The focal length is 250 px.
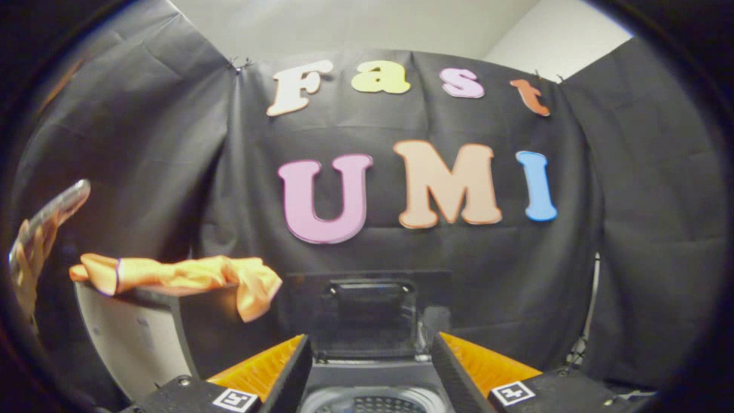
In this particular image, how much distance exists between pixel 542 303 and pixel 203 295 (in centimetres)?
93.5

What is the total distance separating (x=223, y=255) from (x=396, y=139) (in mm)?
724

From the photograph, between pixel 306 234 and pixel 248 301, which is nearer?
pixel 248 301

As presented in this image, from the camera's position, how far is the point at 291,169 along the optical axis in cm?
78.5

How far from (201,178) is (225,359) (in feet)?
2.303

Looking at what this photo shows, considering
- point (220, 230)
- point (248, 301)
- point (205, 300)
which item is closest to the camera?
point (205, 300)

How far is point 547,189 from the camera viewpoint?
717 mm

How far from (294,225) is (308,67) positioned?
2.529 ft

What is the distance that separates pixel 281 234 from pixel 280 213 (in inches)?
3.01

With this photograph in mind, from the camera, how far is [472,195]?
704 mm

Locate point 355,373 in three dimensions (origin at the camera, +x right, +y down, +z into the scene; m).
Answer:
(-0.025, 0.360, 0.366)

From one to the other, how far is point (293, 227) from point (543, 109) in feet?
3.835

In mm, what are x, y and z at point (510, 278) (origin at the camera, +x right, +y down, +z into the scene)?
(459, 250, 661)

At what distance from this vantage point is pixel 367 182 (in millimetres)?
732

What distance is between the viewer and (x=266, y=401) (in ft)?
0.190

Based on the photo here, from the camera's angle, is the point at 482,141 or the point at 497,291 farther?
the point at 482,141

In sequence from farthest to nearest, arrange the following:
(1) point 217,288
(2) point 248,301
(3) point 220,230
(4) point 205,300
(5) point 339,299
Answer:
(3) point 220,230 → (5) point 339,299 → (2) point 248,301 → (1) point 217,288 → (4) point 205,300

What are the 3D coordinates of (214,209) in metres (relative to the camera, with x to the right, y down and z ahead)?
(-0.529, -0.007, 0.746)

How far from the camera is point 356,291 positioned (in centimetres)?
46.5

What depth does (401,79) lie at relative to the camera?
832mm

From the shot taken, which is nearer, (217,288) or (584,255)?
(217,288)

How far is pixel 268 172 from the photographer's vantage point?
0.806 metres

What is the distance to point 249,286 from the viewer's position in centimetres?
31.4
